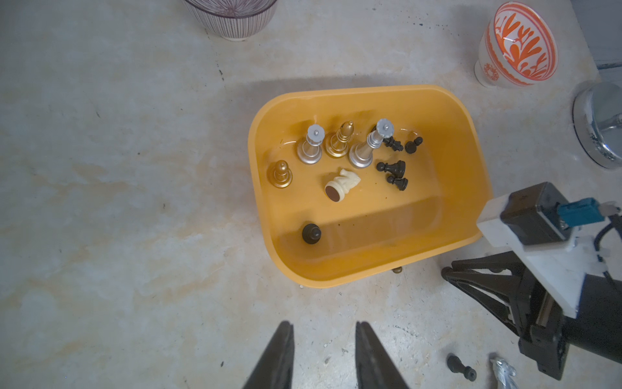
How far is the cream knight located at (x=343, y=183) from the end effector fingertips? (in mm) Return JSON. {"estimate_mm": 169}
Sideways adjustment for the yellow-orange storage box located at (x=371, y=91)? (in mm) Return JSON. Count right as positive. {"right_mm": 54}
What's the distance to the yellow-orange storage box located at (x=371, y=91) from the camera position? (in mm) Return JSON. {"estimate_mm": 217}
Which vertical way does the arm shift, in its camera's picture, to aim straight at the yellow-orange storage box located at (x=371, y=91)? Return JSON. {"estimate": "up"}
